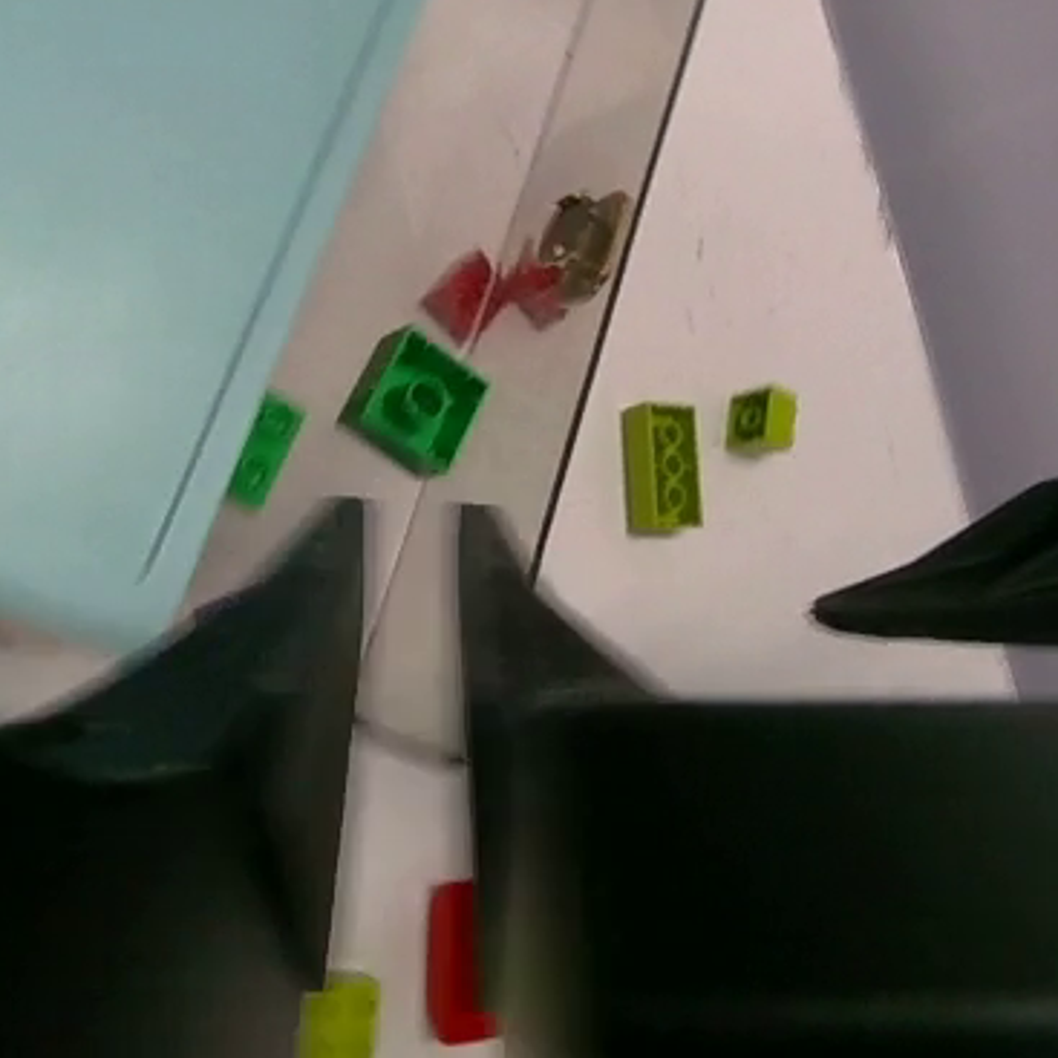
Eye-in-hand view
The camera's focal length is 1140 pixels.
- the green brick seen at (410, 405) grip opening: 1.4 in
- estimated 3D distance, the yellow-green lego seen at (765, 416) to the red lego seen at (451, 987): 12.6 in
